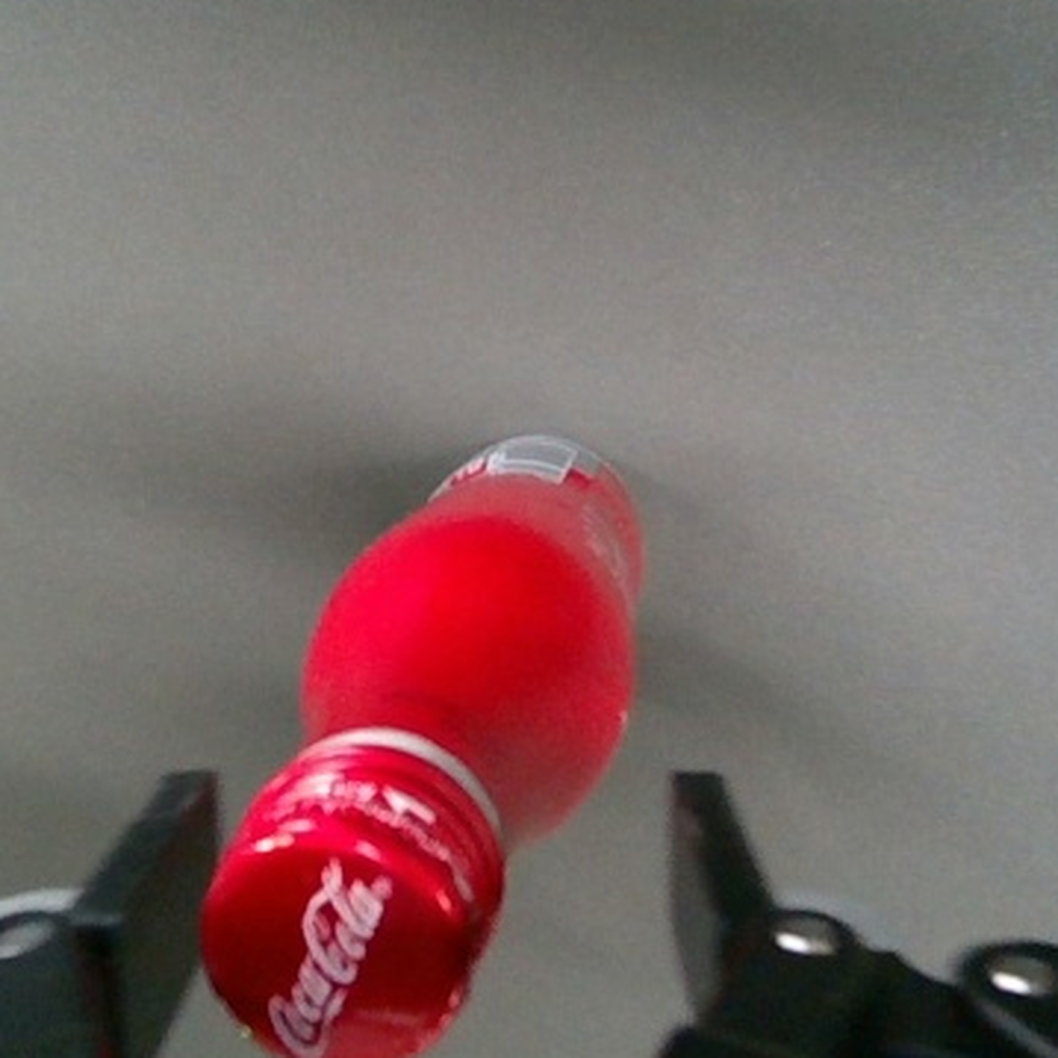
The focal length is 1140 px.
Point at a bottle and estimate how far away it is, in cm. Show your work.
Pixel: (470, 649)
Edge pixels: (303, 698), (569, 809)
Size in pixels = sqrt((569 - 303)^2 + (809 - 698)^2) = 288 px
True size: about 3.9 cm
Distance from the camera = focal length * true size / size in pixels = 1140 * 3.9 / 288 = 15.4 cm
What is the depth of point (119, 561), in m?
0.290
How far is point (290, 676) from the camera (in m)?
0.287
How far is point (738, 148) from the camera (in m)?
0.263
